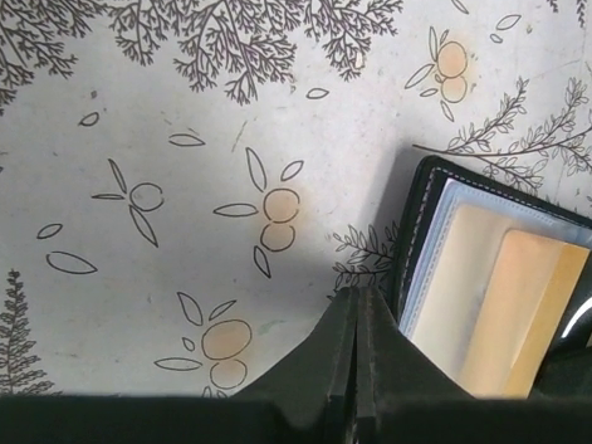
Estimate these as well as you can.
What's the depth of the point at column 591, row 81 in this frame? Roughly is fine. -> 6in
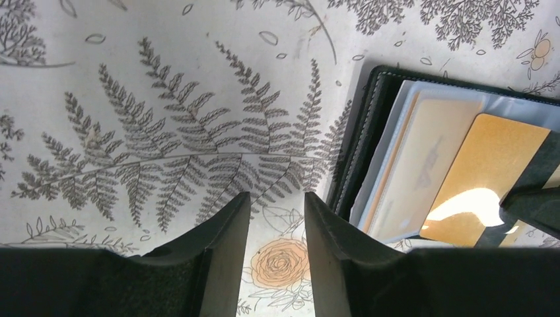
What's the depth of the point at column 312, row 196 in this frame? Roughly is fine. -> 5in
